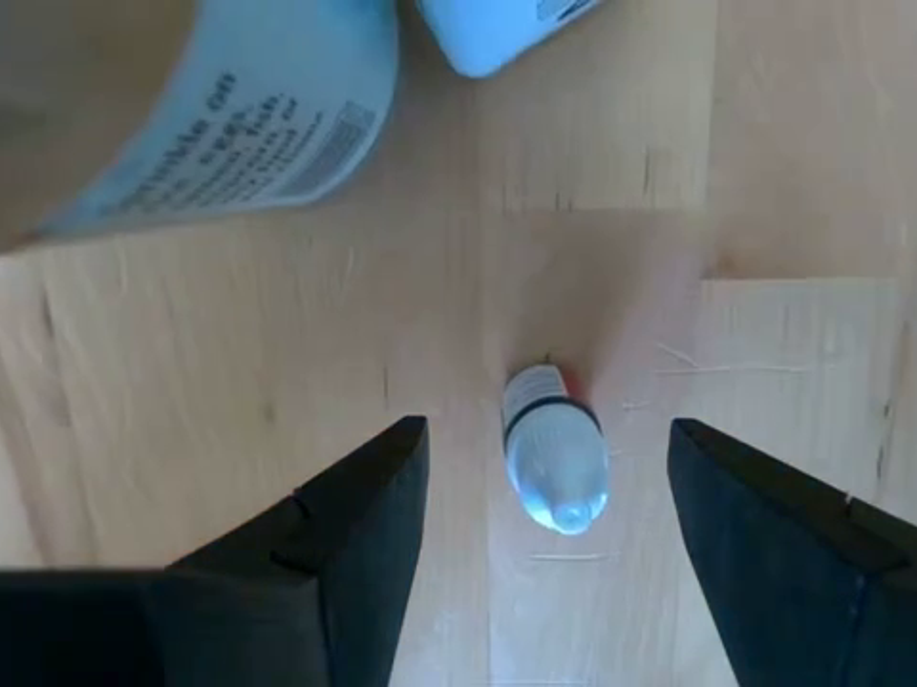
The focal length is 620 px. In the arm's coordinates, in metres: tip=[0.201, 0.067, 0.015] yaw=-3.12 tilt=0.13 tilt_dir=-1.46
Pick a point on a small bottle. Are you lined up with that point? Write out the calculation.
Small bottle: pixel (554, 449)
Where the gripper would land: (558, 445)
Offset right in the image ≈ -0.001 m
Offset up in the image ≈ 0.001 m
Image right, in the arm's axes = (cos(yaw), sin(yaw)) = (cos(-3.12), sin(-3.12)) = (-1.000, -0.022)
Image up, in the arm's axes = (-sin(yaw), cos(yaw)) = (0.022, -1.000)
Move = offset right × image right + offset up × image up = -0.001 × (-1.000, -0.022) + 0.001 × (0.022, -1.000) = (0.001, -0.001) m
Goal = tip + move = (0.201, 0.067) + (0.001, -0.001) = (0.202, 0.066) m
Length of the move = √(0.001² + (-0.001)²) = 0.001 m
Lined up (within 0.02 m)? 0.001 < 0.02, so yes
